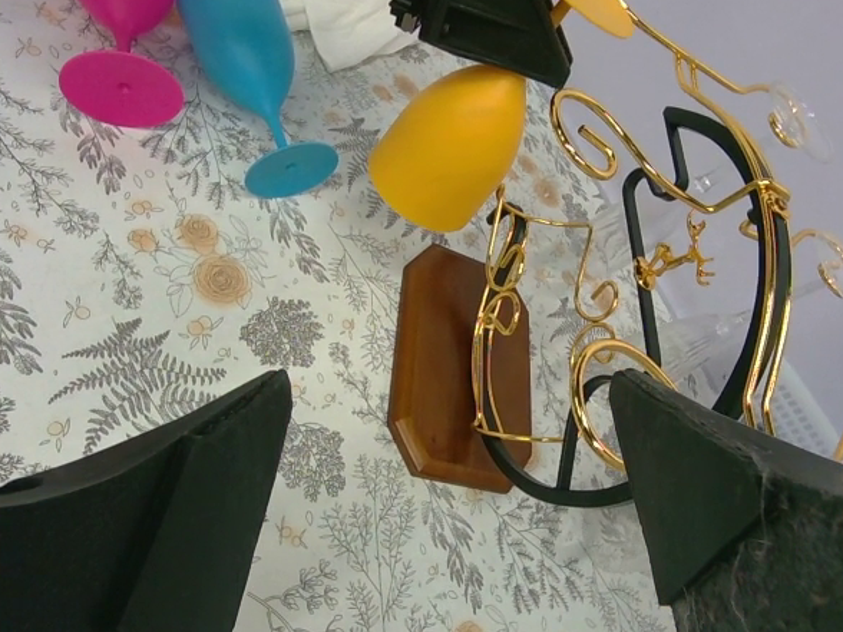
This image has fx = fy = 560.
Prompt: So in this shot, is the pink goblet @ (x=119, y=88) right or left of the yellow goblet @ (x=443, y=156)?
Response: Left

Prompt: Tell me whether the yellow goblet @ (x=443, y=156) needs to go down or up in the image to reach the blue goblet @ (x=230, y=9).
Response: Up

Prompt: Relative to the yellow goblet @ (x=443, y=156), tell me if the blue goblet @ (x=230, y=9) is right or left in the image.
Response: Left

Prompt: If the camera-carrying gripper advances 400 millimetres, do the fingertips travel past the point even with the yellow goblet @ (x=443, y=156)?
Response: Yes

Prompt: would the gripper's fingertips end up beyond the pink goblet @ (x=119, y=88) after going 500 millimetres forward?
Response: Yes

